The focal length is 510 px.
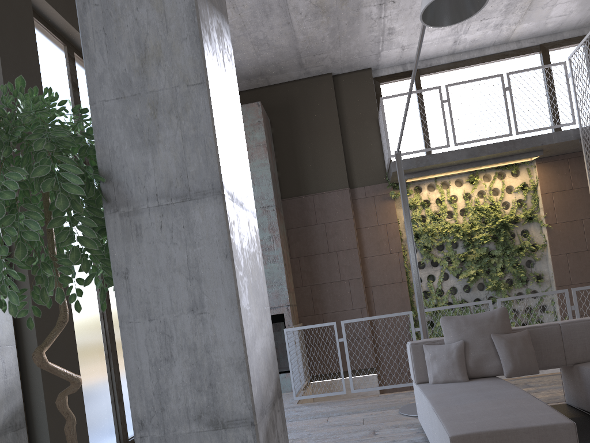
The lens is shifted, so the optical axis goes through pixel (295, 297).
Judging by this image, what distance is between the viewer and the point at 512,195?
837cm

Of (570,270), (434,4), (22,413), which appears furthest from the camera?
(570,270)

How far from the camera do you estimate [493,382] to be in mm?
3854

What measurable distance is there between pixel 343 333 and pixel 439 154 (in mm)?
3208

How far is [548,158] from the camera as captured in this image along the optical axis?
813 cm

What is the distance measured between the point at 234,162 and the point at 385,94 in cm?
771

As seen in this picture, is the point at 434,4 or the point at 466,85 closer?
the point at 434,4

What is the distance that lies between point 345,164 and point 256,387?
7.38m

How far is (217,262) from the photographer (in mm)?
1589

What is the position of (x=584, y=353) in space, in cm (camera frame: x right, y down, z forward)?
(240, 46, 418)

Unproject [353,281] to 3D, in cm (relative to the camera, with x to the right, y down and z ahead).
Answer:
(98, -28, 845)

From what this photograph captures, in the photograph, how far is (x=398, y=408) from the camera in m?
5.52

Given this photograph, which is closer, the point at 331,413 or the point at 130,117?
the point at 130,117

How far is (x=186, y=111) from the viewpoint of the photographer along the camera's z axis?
1.61 m

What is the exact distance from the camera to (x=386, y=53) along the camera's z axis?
8164 millimetres

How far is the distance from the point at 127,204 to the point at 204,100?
41 centimetres

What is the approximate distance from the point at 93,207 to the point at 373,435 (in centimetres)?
352

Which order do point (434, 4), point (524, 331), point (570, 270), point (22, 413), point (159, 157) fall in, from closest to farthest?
point (159, 157), point (22, 413), point (434, 4), point (524, 331), point (570, 270)

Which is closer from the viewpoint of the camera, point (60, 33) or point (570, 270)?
point (60, 33)

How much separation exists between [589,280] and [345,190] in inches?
163

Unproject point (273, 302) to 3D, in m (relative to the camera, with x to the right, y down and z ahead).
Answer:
(-0.33, 0.07, 7.81)

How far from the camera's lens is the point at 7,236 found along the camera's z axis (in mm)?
1541

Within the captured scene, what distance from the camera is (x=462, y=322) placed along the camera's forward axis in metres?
4.18
